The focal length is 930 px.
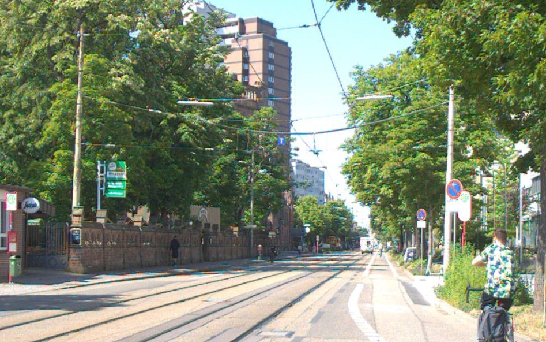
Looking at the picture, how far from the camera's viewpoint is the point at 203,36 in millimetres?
70860

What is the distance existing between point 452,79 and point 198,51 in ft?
158

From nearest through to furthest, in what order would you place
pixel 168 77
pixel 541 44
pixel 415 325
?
pixel 541 44
pixel 415 325
pixel 168 77

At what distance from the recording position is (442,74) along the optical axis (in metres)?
16.8

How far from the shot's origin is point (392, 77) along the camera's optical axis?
55.5 m

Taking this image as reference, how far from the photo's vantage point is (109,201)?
56482 millimetres

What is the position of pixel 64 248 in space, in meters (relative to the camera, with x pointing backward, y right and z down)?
(-49.99, -11.16, 3.94)

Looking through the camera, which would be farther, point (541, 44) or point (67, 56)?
point (67, 56)

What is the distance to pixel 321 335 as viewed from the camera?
15.4 meters

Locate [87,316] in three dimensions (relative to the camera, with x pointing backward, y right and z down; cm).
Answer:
(-1929, -386, 287)

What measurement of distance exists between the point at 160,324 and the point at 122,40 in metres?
39.1

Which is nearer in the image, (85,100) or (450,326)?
(450,326)

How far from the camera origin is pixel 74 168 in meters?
46.7

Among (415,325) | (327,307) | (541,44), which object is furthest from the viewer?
(327,307)

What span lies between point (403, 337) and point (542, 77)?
516 centimetres

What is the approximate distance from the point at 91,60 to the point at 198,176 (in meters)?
24.6

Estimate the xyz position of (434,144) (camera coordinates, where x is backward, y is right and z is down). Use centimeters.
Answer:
(-5043, 873, -138)

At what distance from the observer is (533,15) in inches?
565

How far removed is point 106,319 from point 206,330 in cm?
334

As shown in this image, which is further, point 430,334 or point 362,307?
point 362,307

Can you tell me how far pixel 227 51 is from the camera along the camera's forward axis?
2766 inches

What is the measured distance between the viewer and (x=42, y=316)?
19322 millimetres

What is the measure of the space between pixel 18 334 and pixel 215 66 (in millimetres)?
55521
